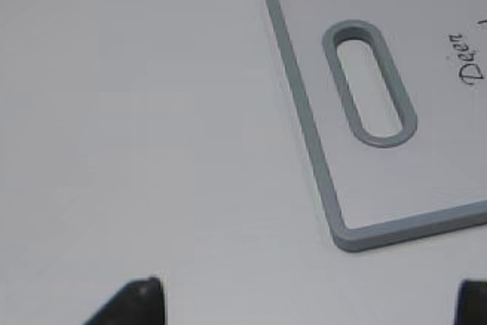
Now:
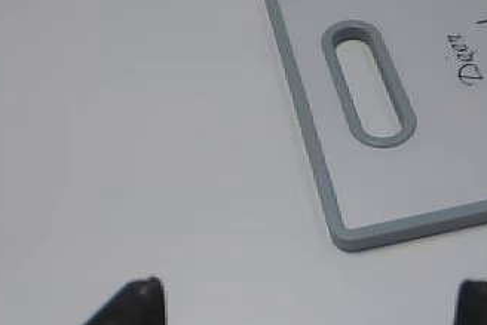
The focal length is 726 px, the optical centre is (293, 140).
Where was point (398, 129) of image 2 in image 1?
[399, 129]
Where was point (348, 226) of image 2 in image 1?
[348, 226]
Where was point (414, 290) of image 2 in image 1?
[416, 290]
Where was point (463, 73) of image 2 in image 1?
[465, 73]
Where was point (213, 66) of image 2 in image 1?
[213, 65]
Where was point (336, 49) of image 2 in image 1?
[337, 49]
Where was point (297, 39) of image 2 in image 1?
[298, 38]
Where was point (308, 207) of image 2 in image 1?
[308, 206]
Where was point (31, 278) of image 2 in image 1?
[31, 277]
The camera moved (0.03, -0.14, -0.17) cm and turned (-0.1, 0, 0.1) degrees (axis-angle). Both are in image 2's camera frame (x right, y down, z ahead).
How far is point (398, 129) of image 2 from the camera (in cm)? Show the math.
Same point in image 1: (399, 129)
Lens distortion: small
Corrected for the turn = (399, 129) rotated by (0.1, 0, -0.1) degrees = (399, 128)
Disparity in x = 399 - 398 = 1 px, too small to triangulate
Estimated depth ~ 43.3 cm
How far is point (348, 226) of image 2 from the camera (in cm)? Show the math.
Same point in image 1: (348, 226)
Lens distortion: small
Corrected for the turn = (348, 226) rotated by (0.1, 0, -0.1) degrees = (348, 225)
Disparity in y = 225 - 226 = -1 px, too small to triangulate
Estimated depth ~ 39.0 cm
